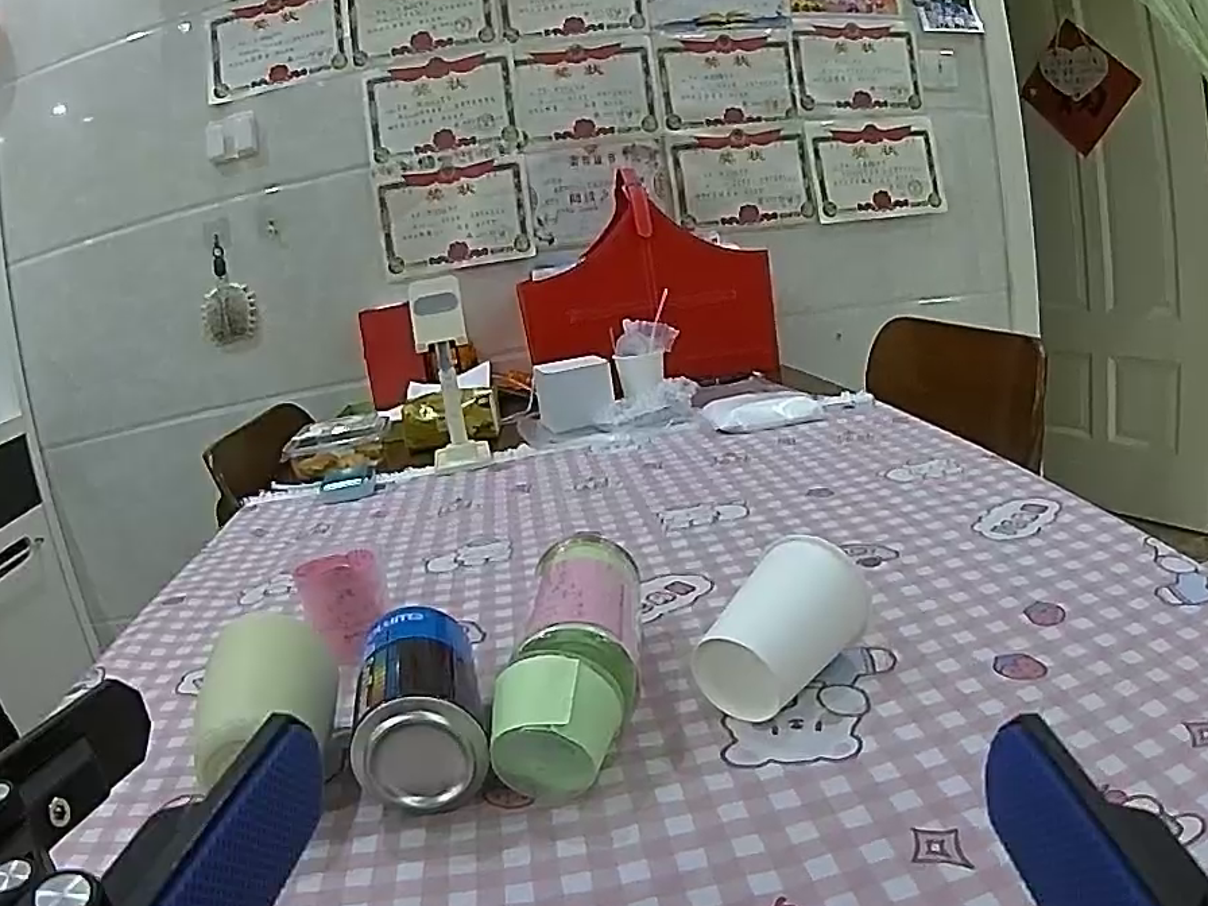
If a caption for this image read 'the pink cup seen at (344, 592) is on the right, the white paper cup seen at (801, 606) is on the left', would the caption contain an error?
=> yes
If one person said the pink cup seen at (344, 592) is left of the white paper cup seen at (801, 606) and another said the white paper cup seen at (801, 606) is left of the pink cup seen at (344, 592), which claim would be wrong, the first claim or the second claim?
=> the second claim
